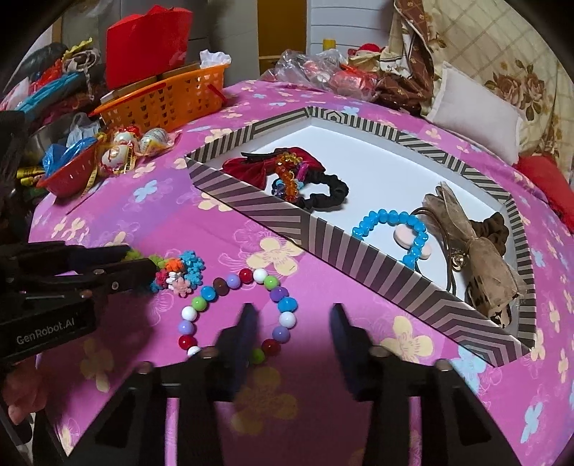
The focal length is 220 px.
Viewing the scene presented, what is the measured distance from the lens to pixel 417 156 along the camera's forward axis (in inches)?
9.52

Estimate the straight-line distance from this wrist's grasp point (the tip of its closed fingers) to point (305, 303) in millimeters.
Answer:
12

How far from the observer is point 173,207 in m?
0.196

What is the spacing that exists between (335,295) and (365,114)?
45.6 cm

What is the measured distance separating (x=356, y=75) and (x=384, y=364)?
0.938m

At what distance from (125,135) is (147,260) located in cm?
31.1

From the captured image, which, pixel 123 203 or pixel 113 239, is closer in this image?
pixel 113 239

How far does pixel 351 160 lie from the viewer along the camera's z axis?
243 mm

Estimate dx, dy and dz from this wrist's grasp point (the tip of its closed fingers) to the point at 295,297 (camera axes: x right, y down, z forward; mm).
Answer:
(3, -10, 7)

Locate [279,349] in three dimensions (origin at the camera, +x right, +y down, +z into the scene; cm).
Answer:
(-0.5, 5.3, 11.5)

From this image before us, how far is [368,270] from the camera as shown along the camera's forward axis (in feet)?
0.410

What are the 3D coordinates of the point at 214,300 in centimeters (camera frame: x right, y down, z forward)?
(-4.8, 3.0, 13.4)

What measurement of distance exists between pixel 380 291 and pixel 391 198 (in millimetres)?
112

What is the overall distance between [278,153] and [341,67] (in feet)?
2.672

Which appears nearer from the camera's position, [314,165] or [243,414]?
[243,414]

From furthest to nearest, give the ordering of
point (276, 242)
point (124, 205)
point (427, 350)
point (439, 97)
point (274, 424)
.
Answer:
point (439, 97) → point (124, 205) → point (276, 242) → point (427, 350) → point (274, 424)

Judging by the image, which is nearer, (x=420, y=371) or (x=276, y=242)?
(x=420, y=371)

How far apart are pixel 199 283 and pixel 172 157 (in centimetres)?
23.7

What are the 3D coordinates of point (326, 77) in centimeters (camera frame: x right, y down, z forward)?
(14.9, -70.4, 66.3)

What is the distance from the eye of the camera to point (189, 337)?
0.373 feet

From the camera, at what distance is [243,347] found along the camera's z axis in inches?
3.58

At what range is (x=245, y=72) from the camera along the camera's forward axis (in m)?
1.080

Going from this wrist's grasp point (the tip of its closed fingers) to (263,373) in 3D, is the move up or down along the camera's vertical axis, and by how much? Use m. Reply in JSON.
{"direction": "down", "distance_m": 0.028}

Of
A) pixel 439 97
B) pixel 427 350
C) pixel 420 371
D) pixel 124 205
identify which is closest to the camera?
pixel 420 371

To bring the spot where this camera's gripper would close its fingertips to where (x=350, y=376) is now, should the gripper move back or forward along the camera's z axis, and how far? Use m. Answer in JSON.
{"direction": "back", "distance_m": 0.054}

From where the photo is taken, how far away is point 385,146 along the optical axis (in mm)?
265

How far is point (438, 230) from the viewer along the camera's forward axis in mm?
162
